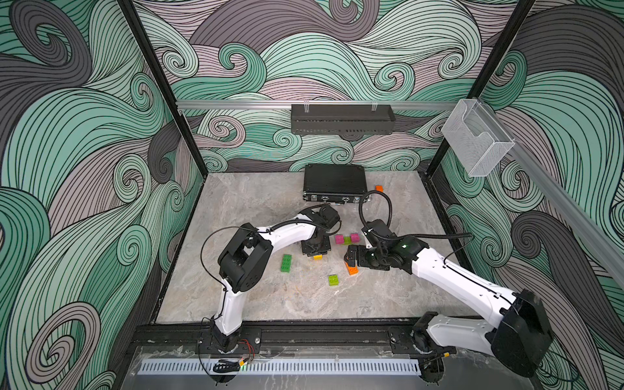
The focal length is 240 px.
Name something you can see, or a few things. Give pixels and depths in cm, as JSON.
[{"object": "lime green small lego brick", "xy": [333, 279], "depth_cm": 86.3}, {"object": "dark green long lego brick", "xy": [287, 261], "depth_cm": 91.0}, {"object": "white slotted cable duct", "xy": [340, 366], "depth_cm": 71.1}]
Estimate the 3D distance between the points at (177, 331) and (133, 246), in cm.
31.3
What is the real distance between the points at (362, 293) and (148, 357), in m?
0.712
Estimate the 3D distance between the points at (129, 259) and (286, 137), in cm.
76.6
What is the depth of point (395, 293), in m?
0.849
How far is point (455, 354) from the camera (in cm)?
72.6
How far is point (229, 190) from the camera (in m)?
1.165
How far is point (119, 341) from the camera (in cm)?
71.0
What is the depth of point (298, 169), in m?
1.268
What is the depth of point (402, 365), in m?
0.711
